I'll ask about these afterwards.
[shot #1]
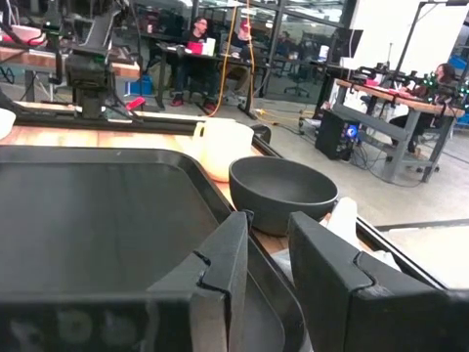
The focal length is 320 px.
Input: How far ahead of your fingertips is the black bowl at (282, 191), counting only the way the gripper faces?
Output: ~0.359 m
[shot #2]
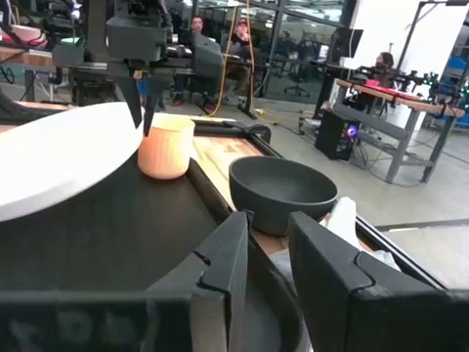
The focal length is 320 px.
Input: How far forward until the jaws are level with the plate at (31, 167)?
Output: ~0.302 m
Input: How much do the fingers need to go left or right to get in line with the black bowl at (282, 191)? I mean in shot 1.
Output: 0.051 m right
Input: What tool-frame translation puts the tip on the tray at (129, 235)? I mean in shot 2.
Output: 0.147 m left, then 0.144 m down, then 0.234 m forward
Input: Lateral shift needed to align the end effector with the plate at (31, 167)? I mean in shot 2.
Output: 0.293 m left
